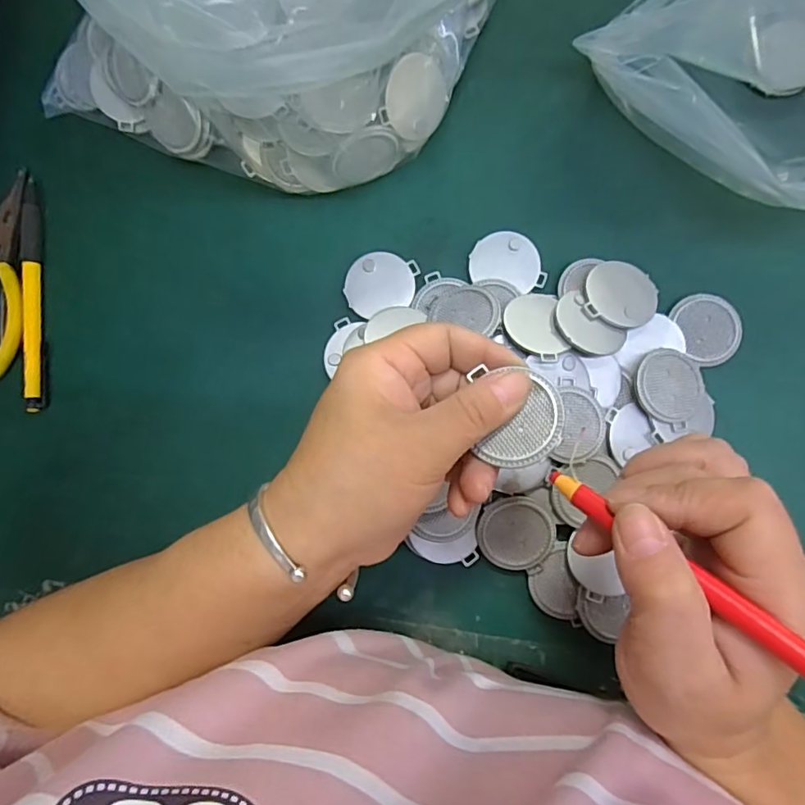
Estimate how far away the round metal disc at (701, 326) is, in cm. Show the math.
Edges: (693, 294), (725, 362)
True size ~ 4.2 cm
Apparent size = sqrt((725 - 693)**2 + (362 - 294)**2) = 75 px
Focal length ~ 540 px
Depth = focal length * true size / apparent size = 540 * 4.2 / 75 = 30.2 cm
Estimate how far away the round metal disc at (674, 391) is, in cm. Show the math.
Edges: (670, 349), (670, 425)
True size ~ 4.2 cm
Apparent size = 425 - 349 = 76 px
Depth = focal length * true size / apparent size = 540 * 4.2 / 76 = 29.8 cm
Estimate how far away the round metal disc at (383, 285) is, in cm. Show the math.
Edges: (343, 285), (415, 285)
True size ~ 4.2 cm
Apparent size = 415 - 343 = 72 px
Depth = focal length * true size / apparent size = 540 * 4.2 / 72 = 31.5 cm
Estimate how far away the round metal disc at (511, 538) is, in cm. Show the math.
Edges: (476, 533), (556, 533)
True size ~ 4.3 cm
Apparent size = 556 - 476 = 80 px
Depth = focal length * true size / apparent size = 540 * 4.3 / 80 = 29.0 cm
